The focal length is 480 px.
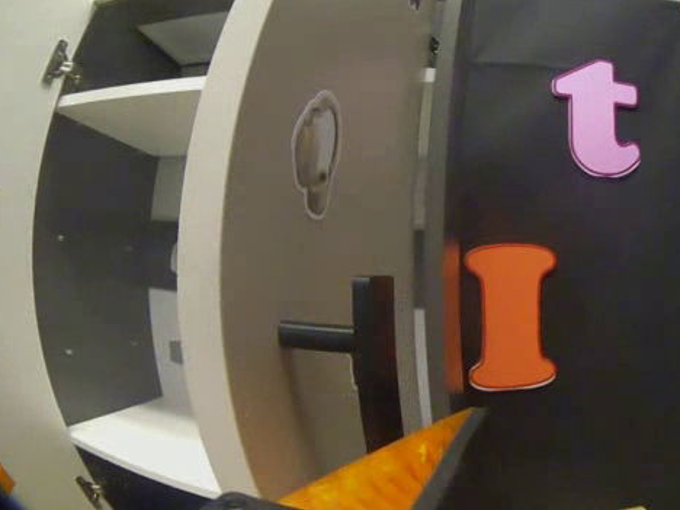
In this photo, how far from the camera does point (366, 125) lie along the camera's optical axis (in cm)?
21.2

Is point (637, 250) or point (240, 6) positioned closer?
point (240, 6)

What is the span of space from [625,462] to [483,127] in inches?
32.25

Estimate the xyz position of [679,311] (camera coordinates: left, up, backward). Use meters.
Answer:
(-0.603, -0.138, -0.679)

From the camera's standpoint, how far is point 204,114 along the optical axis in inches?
4.15

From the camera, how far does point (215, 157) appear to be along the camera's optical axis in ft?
0.340

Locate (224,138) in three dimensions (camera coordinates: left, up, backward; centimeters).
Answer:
(2.9, 2.8, -10.4)

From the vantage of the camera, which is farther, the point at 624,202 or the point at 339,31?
the point at 624,202

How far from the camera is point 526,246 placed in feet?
2.598

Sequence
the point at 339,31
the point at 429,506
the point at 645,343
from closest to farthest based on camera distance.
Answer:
the point at 429,506
the point at 339,31
the point at 645,343

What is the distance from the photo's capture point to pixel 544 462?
0.795 meters

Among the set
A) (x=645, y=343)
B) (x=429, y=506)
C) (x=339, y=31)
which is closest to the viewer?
(x=429, y=506)

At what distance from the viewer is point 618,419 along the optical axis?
72.9 cm

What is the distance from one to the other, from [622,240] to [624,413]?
1.285ft

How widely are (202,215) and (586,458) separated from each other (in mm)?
941

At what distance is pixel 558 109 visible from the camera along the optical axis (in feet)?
2.527

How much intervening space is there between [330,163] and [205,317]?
3.63 inches

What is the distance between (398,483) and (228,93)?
110 millimetres

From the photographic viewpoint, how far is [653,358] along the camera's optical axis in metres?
0.701

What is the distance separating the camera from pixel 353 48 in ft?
0.582

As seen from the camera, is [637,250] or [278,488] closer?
[278,488]

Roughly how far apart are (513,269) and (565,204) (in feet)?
0.556

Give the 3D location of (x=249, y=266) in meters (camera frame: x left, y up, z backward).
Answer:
(0.023, -0.004, -0.116)
